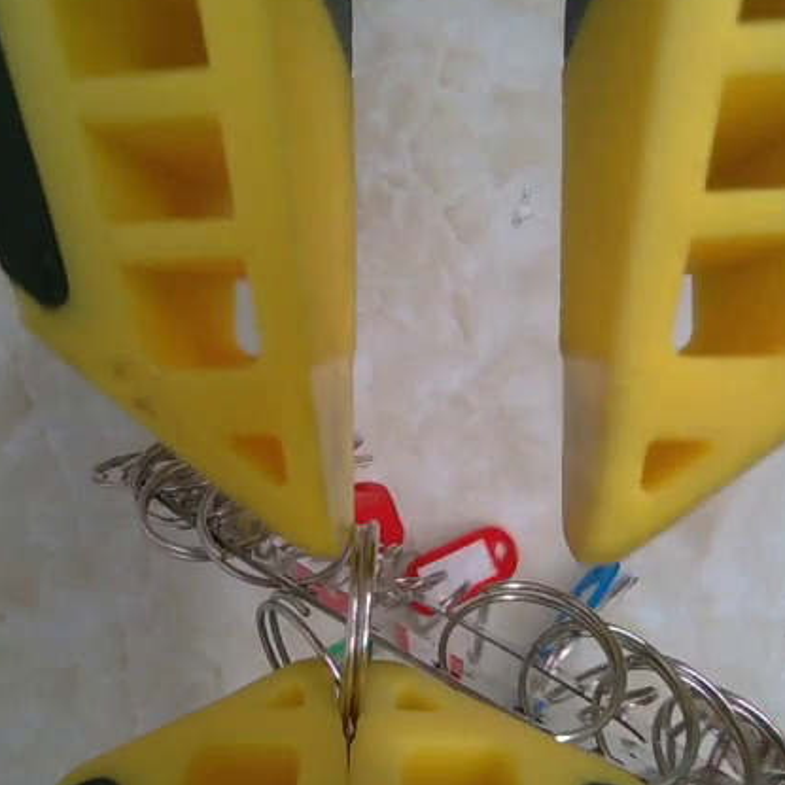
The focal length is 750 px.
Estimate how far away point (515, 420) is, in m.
0.283
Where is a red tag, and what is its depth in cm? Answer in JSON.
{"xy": [481, 558], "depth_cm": 27.7}
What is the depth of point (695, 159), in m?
0.051
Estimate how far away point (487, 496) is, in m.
0.282
